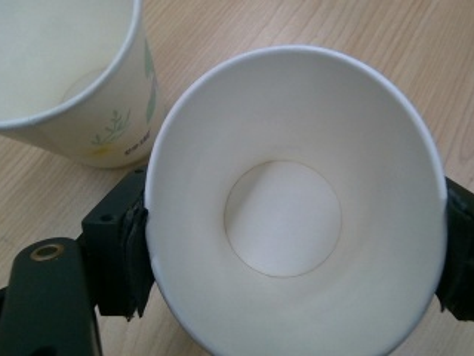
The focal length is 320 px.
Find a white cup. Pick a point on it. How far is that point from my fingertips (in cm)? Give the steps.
Where the fingertips would meet: at (274, 199), depth ≈ 11.4 cm
White cup: at (296, 187), depth ≈ 14.0 cm
Forward = object depth − fingertip depth = 14.0 − 11.4 = 2.6 cm
Right of the fingertips ≈ 1.2 cm
Down from the fingertips ≈ -0.3 cm
Distance = √(forward² + right² + down²) = √(2.6² + 1.2² + (-0.3)²) = 2.9 cm
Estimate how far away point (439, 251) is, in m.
0.076
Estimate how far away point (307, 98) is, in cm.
9.6
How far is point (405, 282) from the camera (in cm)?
8.0
